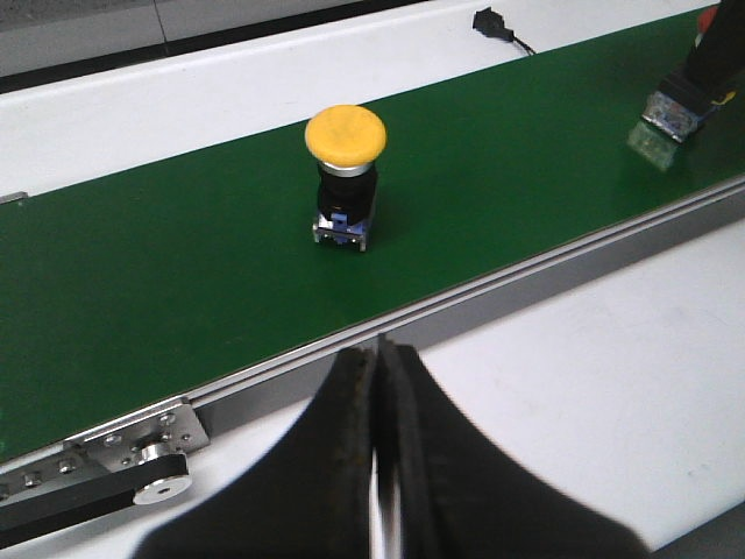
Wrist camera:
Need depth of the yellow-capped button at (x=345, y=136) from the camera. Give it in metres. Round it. About 0.26 m.
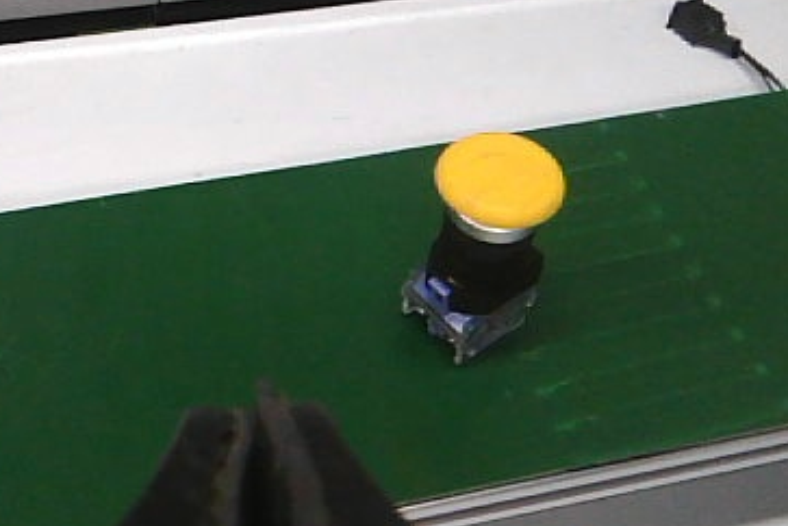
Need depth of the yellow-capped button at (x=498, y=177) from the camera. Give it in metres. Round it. About 0.32 m.
